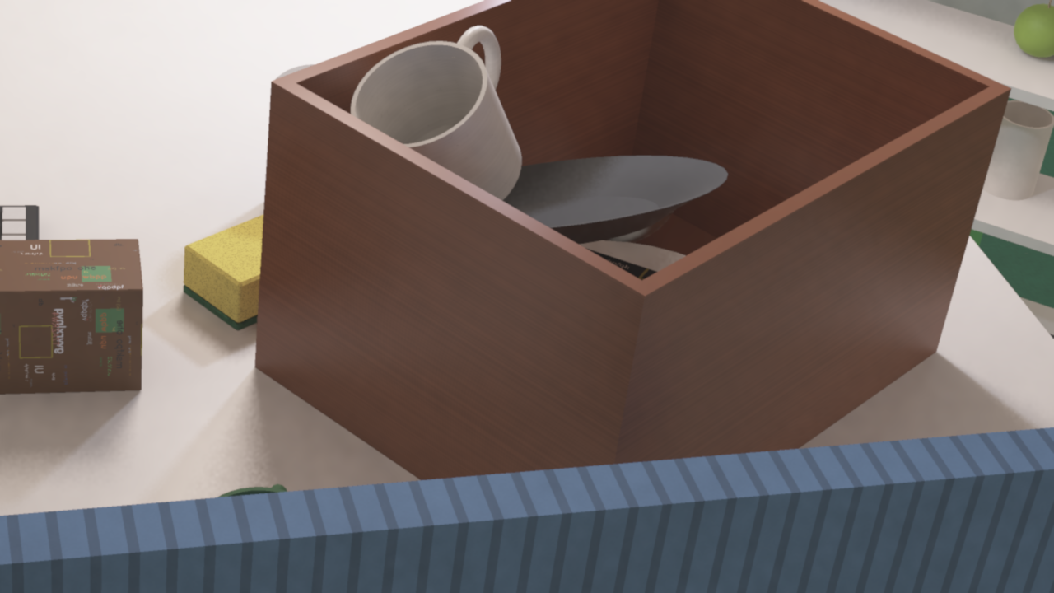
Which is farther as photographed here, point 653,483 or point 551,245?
point 551,245

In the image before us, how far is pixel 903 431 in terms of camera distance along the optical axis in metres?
1.42

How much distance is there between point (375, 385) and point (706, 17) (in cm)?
41.3

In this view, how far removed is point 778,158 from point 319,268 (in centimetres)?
39.9

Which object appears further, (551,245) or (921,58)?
(921,58)

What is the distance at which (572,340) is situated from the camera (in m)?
1.17

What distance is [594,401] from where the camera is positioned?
1.18 meters

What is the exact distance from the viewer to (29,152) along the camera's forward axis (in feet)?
5.20

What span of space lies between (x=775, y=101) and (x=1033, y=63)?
106.4cm

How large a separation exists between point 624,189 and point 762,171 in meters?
0.19

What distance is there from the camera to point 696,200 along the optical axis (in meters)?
1.60

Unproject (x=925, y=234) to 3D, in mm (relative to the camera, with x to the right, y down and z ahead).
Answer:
(269, -42, 1388)

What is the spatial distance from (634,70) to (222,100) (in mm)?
354

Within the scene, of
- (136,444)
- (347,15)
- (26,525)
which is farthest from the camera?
(347,15)

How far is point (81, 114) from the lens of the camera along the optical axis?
1.64 metres

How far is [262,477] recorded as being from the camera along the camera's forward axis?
129.7 cm

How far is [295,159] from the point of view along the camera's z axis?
1.28 meters

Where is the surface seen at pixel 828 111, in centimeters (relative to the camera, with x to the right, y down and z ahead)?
(21.8, -13.4, 148.3)

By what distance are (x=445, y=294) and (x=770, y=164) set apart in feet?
1.29

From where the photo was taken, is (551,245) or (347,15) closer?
(551,245)

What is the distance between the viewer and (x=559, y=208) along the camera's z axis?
4.502ft

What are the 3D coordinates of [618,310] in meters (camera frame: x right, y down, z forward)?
(0.051, 0.008, 1.138)

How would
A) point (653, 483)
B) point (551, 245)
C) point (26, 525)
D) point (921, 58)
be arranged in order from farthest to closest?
point (921, 58)
point (551, 245)
point (653, 483)
point (26, 525)
